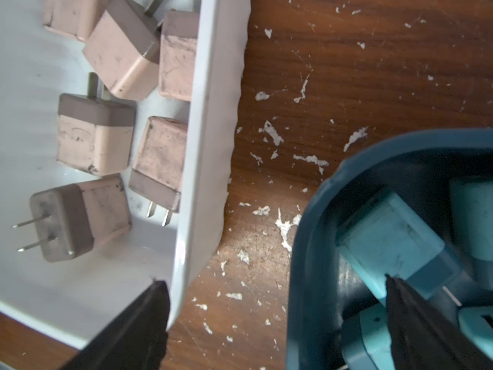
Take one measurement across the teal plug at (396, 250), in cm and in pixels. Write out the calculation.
Physical span ≈ 4.0 cm
Edge pixels: (362, 279), (427, 225)
Apparent span = √((427 − 362)² + (279 − 225)²) = 85 px
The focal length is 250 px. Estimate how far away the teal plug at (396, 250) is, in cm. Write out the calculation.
Depth = focal length × physical span / apparent span = 250 × 4.0 / 85 = 11.8 cm
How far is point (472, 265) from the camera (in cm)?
11.8
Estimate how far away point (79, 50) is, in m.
0.186
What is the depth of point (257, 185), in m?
0.168
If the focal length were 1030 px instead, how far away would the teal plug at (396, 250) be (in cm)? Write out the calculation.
Depth = focal length × physical span / apparent span = 1030 × 4.0 / 85 = 48.5 cm
